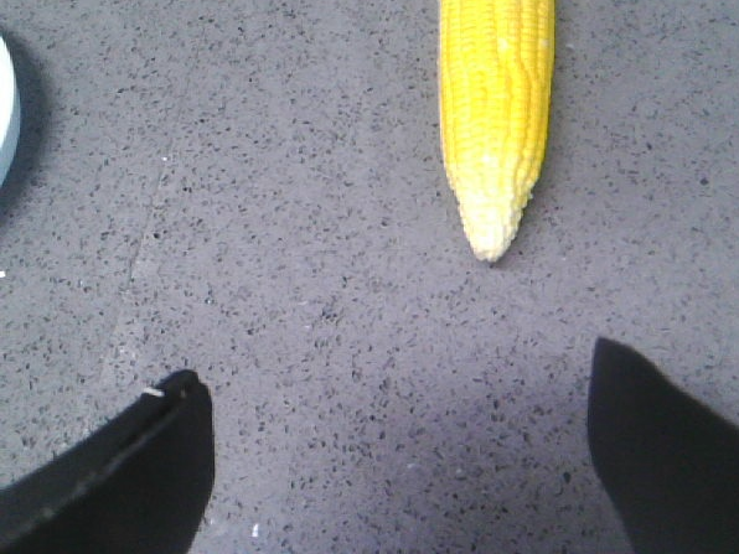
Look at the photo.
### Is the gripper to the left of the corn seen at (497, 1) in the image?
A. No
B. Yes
B

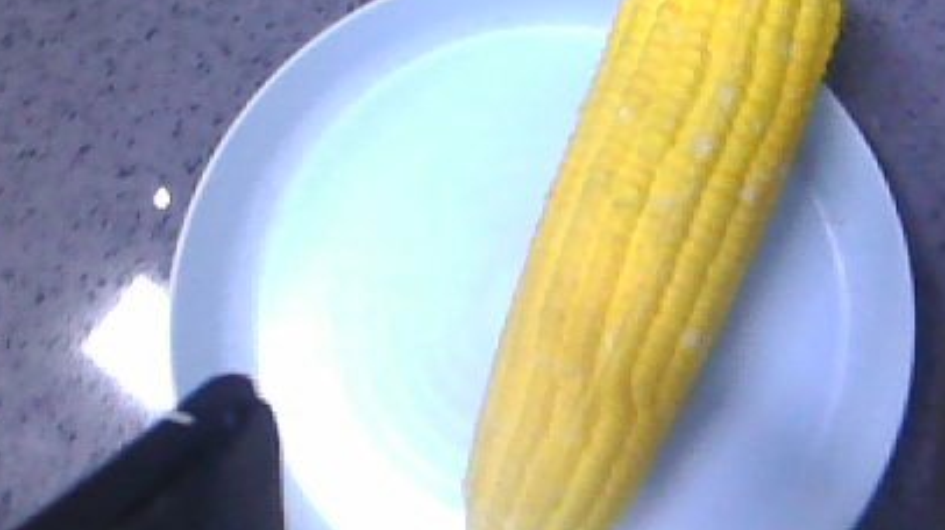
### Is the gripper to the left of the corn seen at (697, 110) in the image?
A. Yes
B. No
A

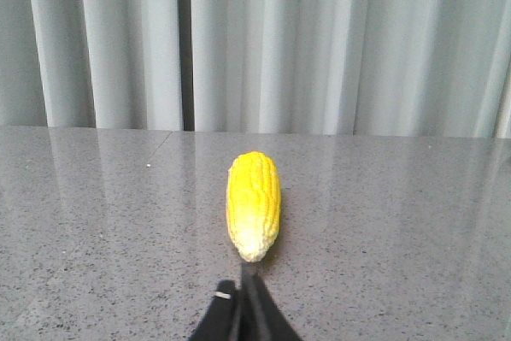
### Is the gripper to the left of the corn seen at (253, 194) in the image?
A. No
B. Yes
B

